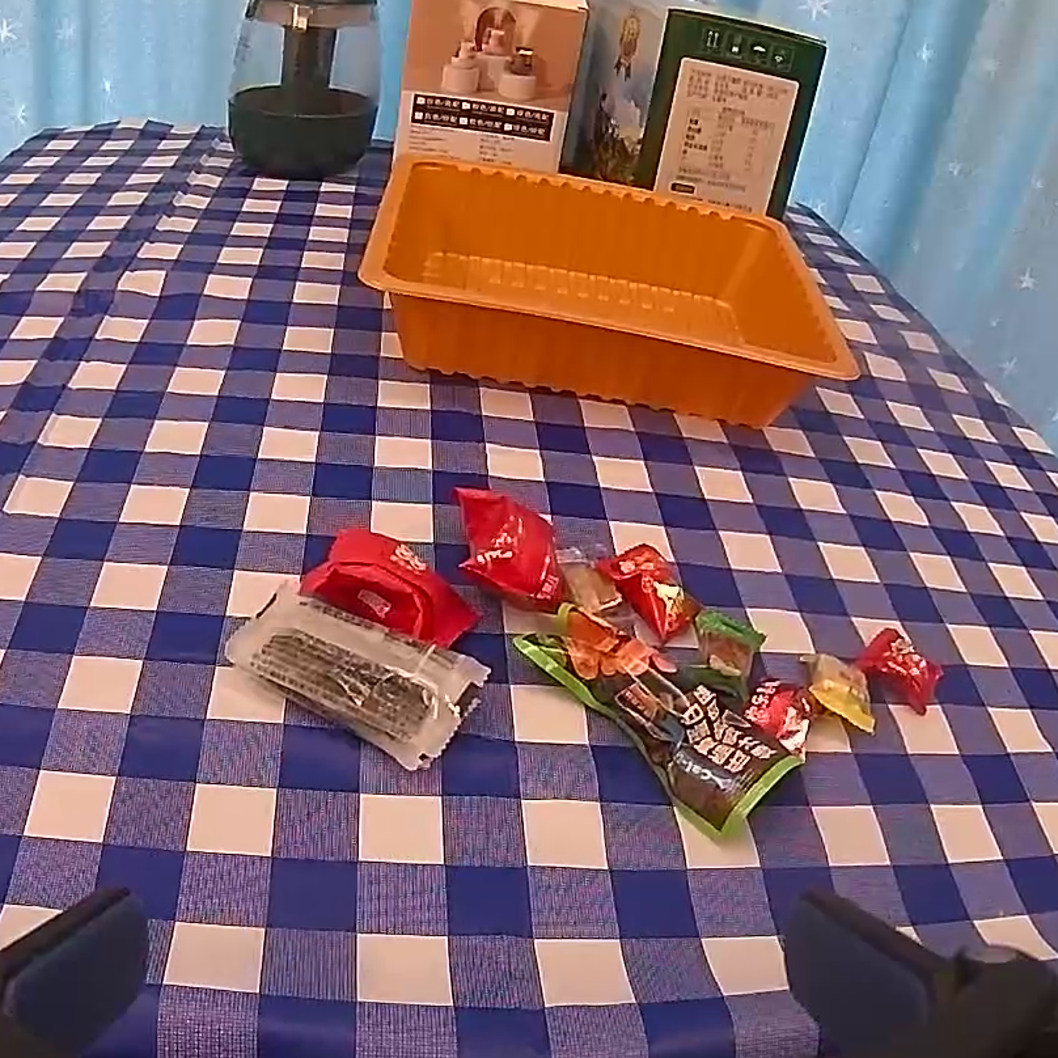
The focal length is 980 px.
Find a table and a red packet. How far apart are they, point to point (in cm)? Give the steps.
Table: pixel (36, 562), depth ≈ 38.4 cm
Red packet: pixel (386, 597), depth ≈ 37.6 cm
Difference across the image ≈ 15.2 cm
Depth difference = 38.4 - 37.6 = 0.8 cm
Total distance = √(difference across the image² + depth difference²) = √(15.2² + 0.8²) = 15.2 cm
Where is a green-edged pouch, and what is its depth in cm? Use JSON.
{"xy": [677, 732], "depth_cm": 34.5}
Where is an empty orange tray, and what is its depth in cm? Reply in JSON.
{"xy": [600, 348], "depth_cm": 49.6}
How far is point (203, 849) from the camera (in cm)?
30.6
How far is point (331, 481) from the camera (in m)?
0.451
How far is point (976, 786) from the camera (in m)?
0.369
